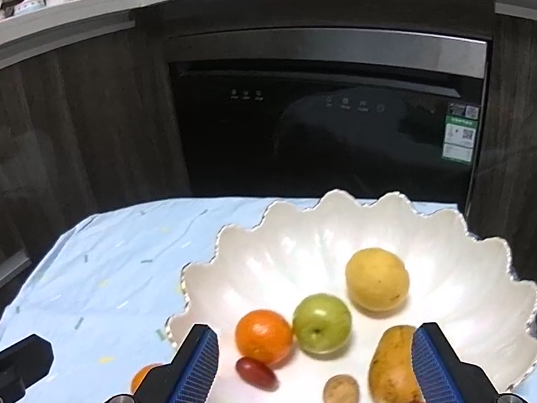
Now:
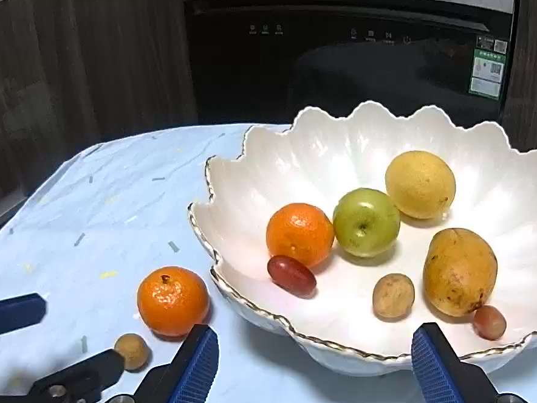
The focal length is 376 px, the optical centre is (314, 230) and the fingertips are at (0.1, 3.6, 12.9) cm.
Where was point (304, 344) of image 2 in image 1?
out of view
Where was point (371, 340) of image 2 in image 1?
out of view
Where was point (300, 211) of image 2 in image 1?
[262, 319]
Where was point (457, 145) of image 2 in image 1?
[415, 236]
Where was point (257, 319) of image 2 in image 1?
out of view
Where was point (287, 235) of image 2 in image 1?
[251, 340]
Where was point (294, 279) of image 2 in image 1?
[257, 378]
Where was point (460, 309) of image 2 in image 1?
out of view
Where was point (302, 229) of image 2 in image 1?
[263, 336]
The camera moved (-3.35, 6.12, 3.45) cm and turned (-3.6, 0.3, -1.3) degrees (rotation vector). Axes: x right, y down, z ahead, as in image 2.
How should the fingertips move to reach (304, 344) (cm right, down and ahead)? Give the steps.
Match in image 1: out of view, so can't triangulate
Estimated depth ≈ 14.9 cm
Right of the camera = (x − centre x) × depth / focal length = (304 − 314) × 14.9 / 376 = -0.4 cm
Down from the camera = (y − centre y) × depth / focal length = (344 − 230) × 14.9 / 376 = 4.5 cm
Offset = (right, down, depth) − fingertips = (-0.4, 4.5, 14.9) − (0.1, 3.6, 12.9) = (-0.5, 0.9, 2.0) cm
Is that point where the fingertips would close? no
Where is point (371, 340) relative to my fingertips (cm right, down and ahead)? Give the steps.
Match in image 1: out of view, so can't triangulate
Estimated depth ≈ 20.9 cm
Right of the camera ≈ 3.3 cm
Down from the camera ≈ 6.3 cm
Offset = (right, down, depth) − fingertips = (3.3, 6.3, 20.9) − (0.1, 3.6, 12.9) = (3.2, 2.7, 8.0) cm
Is that point where the fingertips would close? no
